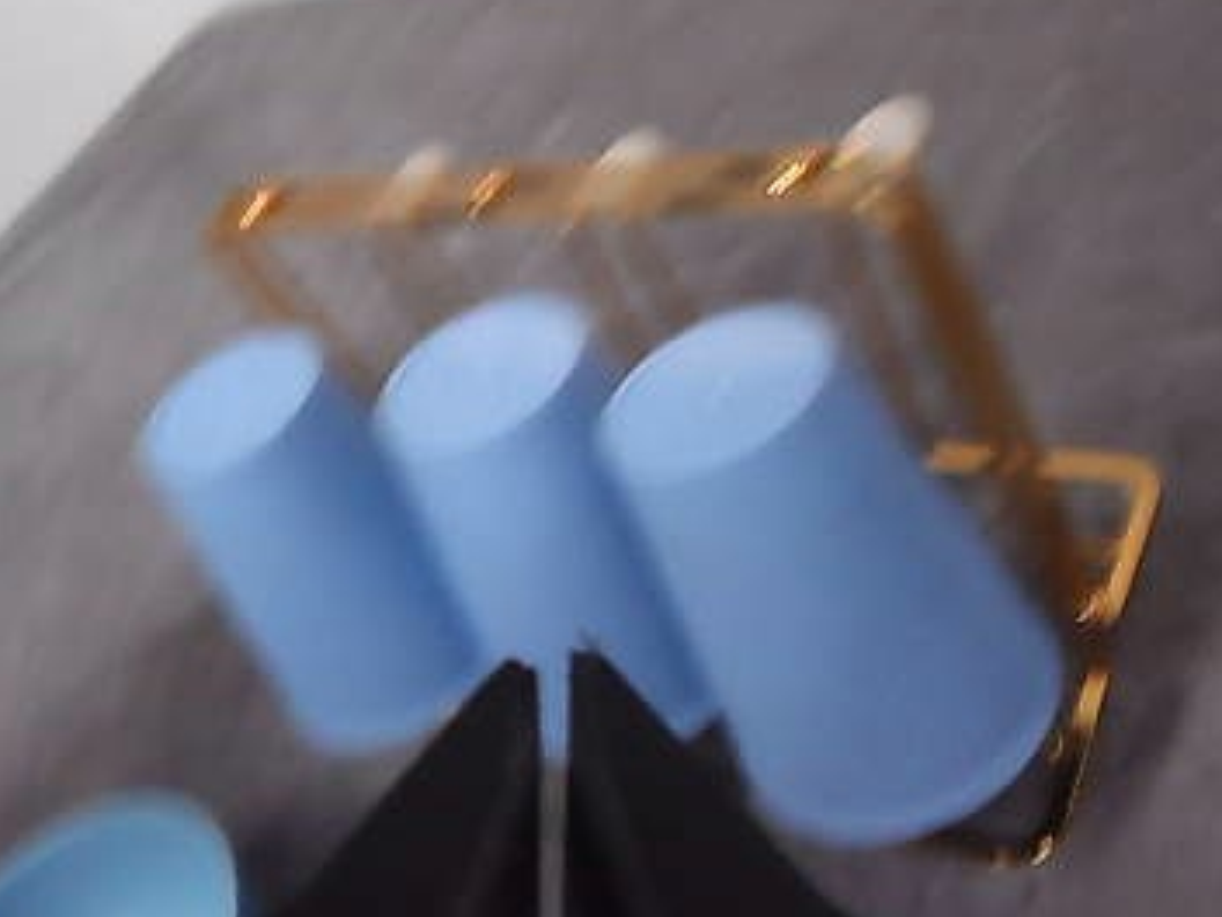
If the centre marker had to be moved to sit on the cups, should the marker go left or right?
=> right
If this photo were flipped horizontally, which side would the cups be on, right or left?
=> left
